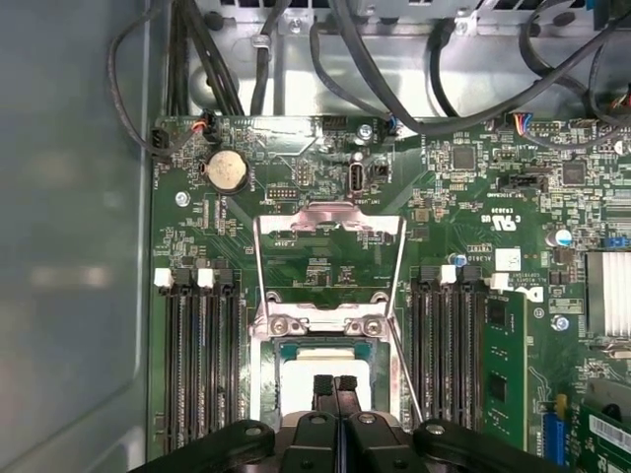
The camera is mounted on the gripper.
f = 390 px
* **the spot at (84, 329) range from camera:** 148 mm
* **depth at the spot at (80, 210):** 145 mm
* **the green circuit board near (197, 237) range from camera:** 202 mm
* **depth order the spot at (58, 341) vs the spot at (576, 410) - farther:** the spot at (576, 410)
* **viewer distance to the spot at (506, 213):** 203 mm
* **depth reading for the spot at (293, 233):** 202 mm
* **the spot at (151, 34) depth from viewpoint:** 201 mm
